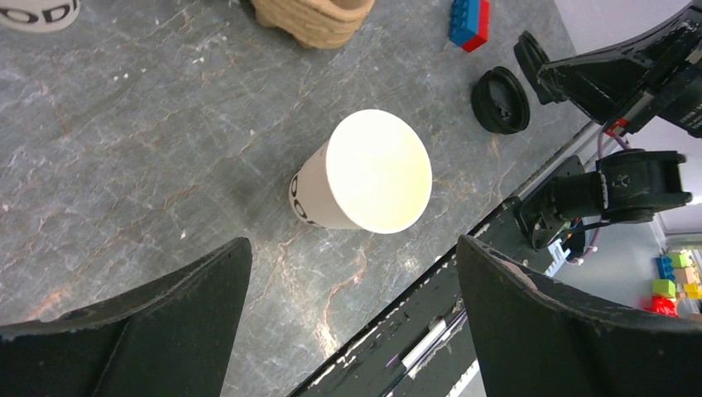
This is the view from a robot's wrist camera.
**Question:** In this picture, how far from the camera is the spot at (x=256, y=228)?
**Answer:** ~0.310 m

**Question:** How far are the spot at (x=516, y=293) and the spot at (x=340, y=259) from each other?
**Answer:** ~0.264 m

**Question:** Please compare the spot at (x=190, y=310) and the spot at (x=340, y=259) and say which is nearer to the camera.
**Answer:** the spot at (x=190, y=310)

